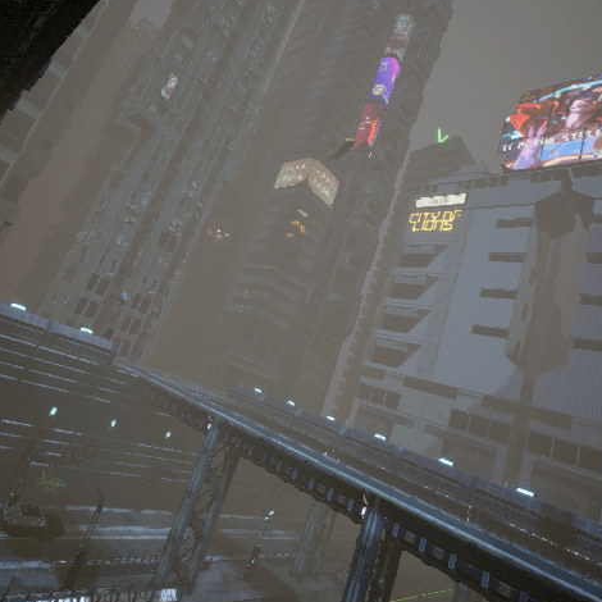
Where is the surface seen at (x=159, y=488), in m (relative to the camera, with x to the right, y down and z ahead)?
(-14.43, 18.96, 41.93)

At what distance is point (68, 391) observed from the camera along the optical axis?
3452 centimetres

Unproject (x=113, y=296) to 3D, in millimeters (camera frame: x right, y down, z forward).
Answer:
(-24210, -655, 51801)

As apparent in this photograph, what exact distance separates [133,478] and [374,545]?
92.0ft

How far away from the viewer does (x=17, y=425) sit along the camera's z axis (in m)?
32.0

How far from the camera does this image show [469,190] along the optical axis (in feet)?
237

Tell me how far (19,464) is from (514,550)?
3390 centimetres

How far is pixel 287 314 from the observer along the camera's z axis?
74.0 metres

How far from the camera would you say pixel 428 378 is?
64096 millimetres

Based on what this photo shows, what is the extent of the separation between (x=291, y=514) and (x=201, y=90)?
60.2 m

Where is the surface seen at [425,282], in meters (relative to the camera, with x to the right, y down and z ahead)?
(21.32, -3.34, 71.26)

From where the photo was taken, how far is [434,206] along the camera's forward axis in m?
74.9

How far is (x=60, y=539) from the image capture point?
2981 cm

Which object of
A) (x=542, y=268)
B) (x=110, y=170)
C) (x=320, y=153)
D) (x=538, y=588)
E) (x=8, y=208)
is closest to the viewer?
(x=538, y=588)

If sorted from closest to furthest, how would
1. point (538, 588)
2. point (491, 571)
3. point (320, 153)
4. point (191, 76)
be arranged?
point (538, 588), point (491, 571), point (191, 76), point (320, 153)

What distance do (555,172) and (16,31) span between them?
7328cm

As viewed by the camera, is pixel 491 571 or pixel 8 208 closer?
pixel 491 571

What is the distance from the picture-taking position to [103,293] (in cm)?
4937

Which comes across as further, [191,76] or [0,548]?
[191,76]

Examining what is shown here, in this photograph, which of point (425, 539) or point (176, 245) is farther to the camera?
point (176, 245)

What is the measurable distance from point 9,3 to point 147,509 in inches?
1735

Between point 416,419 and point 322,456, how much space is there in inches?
1562

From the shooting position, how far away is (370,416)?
6751 centimetres
